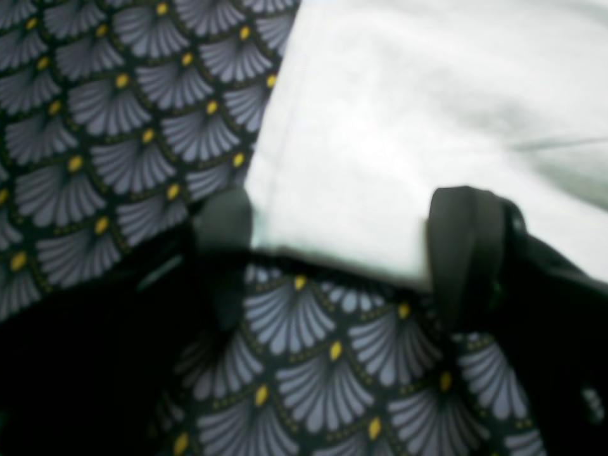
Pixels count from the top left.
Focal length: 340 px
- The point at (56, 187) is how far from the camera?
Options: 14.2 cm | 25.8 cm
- 14.2 cm
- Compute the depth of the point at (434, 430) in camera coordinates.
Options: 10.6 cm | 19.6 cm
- 10.6 cm
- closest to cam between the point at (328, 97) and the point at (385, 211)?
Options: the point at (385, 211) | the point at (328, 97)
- the point at (385, 211)
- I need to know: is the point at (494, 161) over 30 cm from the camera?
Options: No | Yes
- No
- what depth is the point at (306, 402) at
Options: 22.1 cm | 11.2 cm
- 11.2 cm
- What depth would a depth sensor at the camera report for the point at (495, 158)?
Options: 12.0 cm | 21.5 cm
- 12.0 cm
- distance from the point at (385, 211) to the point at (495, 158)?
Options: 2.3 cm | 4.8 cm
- 4.8 cm
